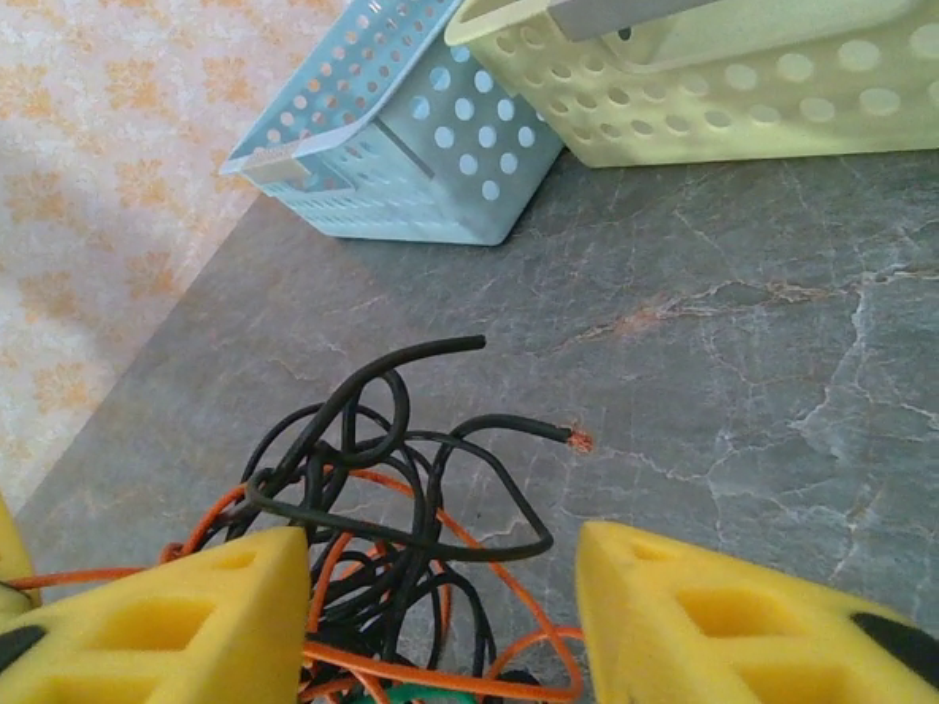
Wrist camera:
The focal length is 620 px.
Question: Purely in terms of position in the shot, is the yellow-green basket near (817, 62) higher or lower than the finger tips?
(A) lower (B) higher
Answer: B

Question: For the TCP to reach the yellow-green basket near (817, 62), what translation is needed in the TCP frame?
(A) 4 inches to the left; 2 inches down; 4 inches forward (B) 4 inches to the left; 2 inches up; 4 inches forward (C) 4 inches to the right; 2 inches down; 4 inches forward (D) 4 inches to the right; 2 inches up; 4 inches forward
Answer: D

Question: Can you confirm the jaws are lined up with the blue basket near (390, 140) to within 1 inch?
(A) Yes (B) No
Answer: B

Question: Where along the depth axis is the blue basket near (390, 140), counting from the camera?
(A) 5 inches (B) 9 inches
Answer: B

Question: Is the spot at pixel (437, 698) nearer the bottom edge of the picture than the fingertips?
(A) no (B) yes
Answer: B

